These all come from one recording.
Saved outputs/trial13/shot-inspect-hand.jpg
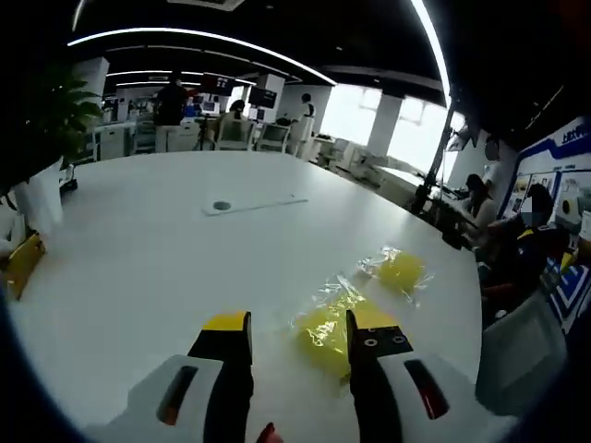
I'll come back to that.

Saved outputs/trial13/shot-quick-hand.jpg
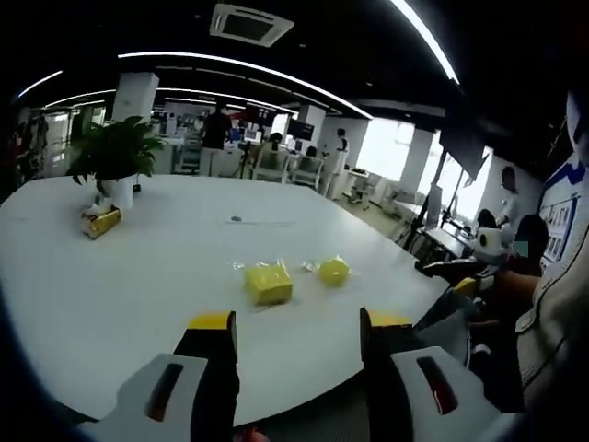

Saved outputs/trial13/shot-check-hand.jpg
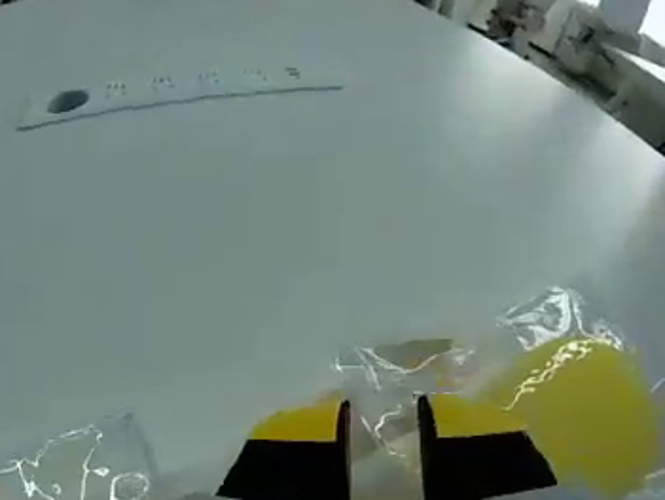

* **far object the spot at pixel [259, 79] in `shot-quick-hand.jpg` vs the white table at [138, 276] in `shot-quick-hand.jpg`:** The spot at pixel [259, 79] in `shot-quick-hand.jpg`
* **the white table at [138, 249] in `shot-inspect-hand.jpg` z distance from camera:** 0.223 m
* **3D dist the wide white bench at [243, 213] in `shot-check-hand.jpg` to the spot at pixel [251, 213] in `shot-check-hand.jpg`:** 0.004 m
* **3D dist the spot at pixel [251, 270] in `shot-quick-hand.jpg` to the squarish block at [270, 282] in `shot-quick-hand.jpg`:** 0.052 m
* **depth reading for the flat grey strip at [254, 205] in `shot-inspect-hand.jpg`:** 0.446 m
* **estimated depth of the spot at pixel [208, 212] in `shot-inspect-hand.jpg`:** 0.369 m
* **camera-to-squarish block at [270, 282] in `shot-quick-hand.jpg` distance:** 0.382 m
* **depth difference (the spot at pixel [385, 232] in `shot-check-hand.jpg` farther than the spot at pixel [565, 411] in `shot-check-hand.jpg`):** 0.117 m
